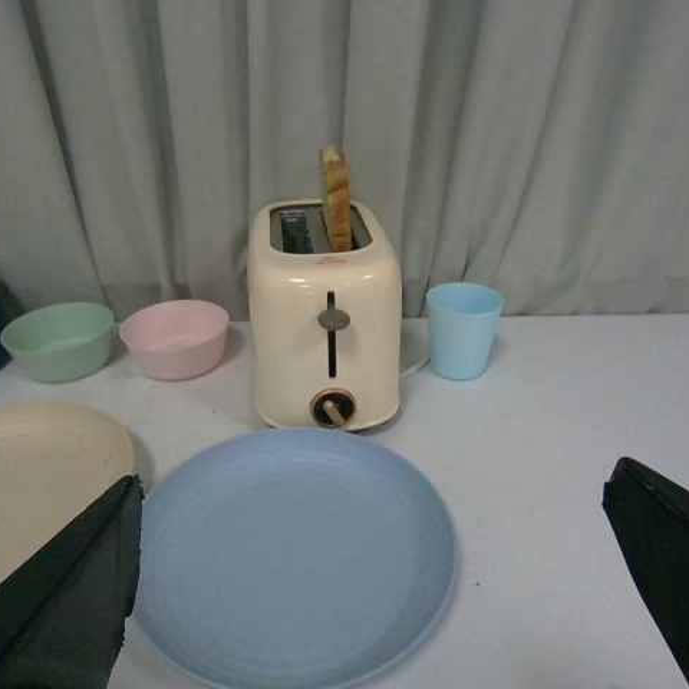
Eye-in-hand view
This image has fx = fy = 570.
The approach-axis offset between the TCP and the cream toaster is 33.2cm.
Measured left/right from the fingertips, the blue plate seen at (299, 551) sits 1.3cm left.
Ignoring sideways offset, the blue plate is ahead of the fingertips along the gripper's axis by 20.5cm.
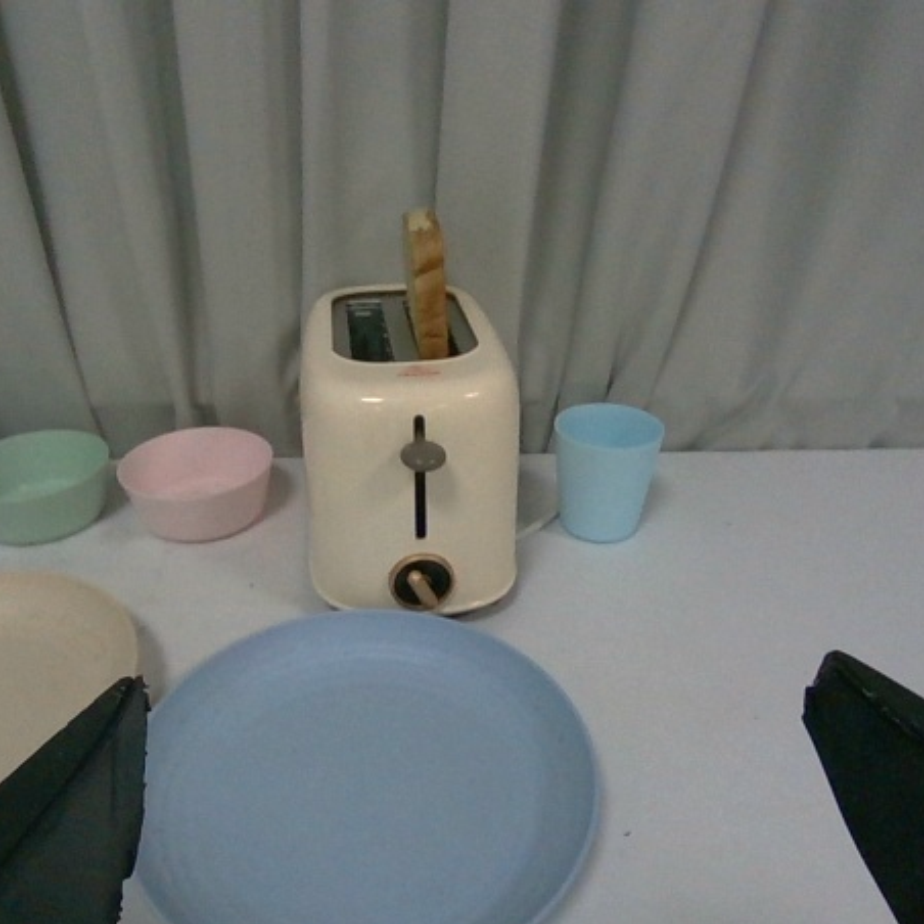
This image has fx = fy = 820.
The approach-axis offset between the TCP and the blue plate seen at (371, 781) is 20.8cm.
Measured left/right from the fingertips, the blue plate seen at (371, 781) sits 1.3cm left.
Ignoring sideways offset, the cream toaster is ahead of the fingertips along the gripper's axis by 33.0cm.
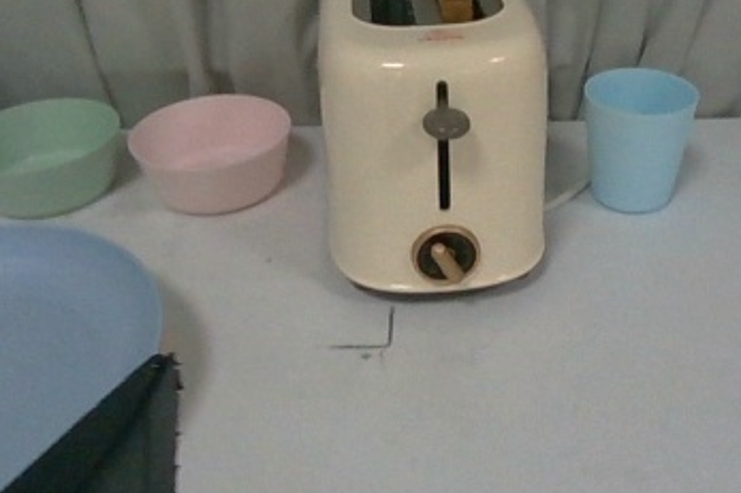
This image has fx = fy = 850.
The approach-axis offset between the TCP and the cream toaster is 32.9cm.
